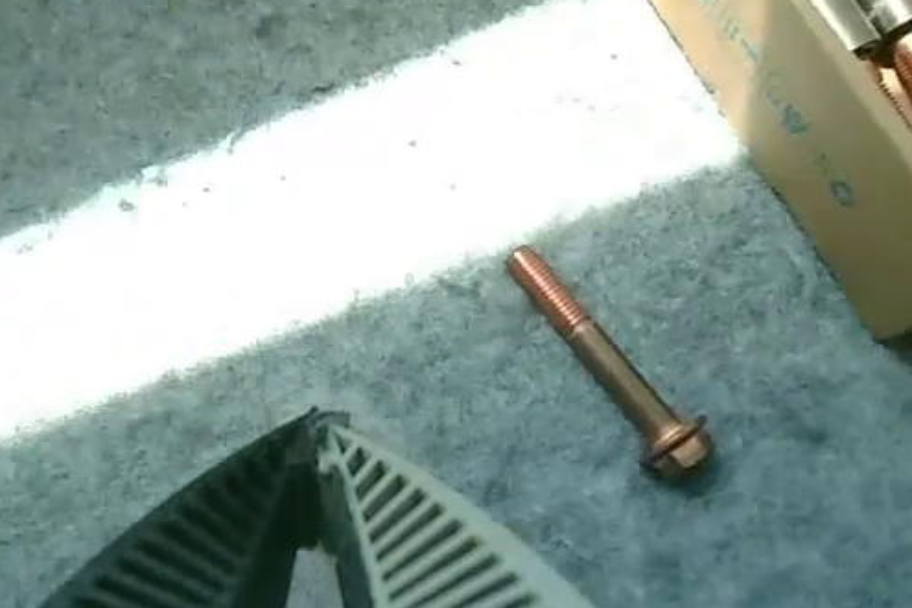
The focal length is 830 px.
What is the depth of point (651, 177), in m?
0.245
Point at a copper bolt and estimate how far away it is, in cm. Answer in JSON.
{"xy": [678, 443], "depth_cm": 21.1}
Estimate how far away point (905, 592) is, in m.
0.209
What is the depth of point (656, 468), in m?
0.222
